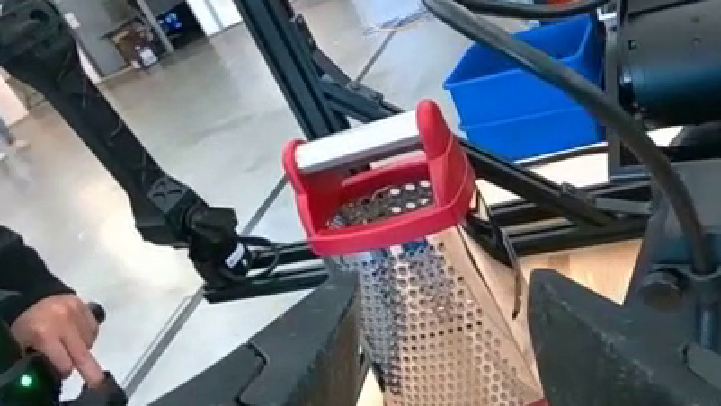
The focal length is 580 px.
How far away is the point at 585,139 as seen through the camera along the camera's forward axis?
2.04m

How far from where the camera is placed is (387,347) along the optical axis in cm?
42.8

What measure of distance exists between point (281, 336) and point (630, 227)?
513 mm

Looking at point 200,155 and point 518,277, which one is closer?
point 518,277

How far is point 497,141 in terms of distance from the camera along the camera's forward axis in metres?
2.24

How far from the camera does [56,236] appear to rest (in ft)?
13.15

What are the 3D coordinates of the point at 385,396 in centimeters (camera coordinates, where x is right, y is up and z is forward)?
(2.1, -15.6, 47.1)

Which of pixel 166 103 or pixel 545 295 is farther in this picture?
pixel 166 103

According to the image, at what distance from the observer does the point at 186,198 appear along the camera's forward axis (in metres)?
0.69

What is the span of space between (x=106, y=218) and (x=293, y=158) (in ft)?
12.86

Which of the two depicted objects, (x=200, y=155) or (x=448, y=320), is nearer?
(x=448, y=320)

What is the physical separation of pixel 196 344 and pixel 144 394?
246 mm

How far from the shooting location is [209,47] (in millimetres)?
5407

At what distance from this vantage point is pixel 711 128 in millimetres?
225

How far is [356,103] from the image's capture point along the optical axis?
0.53 metres

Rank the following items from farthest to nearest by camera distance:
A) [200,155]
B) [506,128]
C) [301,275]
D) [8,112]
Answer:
[8,112] > [200,155] > [506,128] > [301,275]

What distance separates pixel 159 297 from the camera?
2683mm

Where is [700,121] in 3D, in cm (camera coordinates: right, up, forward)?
(13.8, 3.3, 22.8)

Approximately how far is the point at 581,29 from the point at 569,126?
388 millimetres

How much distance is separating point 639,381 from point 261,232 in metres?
2.79

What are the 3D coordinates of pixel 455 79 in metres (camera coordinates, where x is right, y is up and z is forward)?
(0.383, 0.492, 2.300)

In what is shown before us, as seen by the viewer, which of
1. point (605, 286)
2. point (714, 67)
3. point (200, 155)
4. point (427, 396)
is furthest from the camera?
point (200, 155)

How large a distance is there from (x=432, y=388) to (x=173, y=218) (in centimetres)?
38.0
